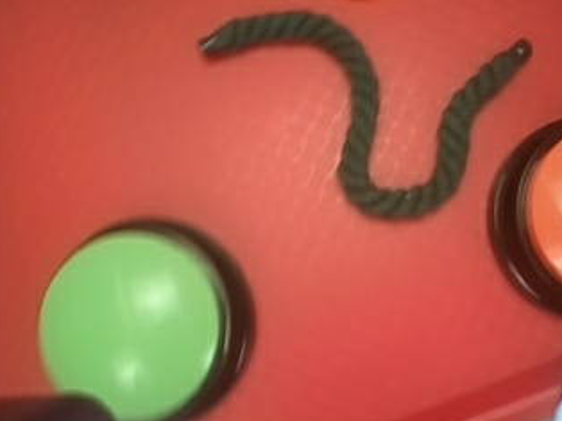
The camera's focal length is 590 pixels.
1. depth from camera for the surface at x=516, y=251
22.7 cm
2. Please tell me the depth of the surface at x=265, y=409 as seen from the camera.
24.6 cm
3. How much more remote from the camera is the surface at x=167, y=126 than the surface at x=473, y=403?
3.7 cm
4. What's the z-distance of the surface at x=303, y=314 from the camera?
24.9 cm
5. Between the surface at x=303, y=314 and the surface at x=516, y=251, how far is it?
9.1 cm
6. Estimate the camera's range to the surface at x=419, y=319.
24.3 cm
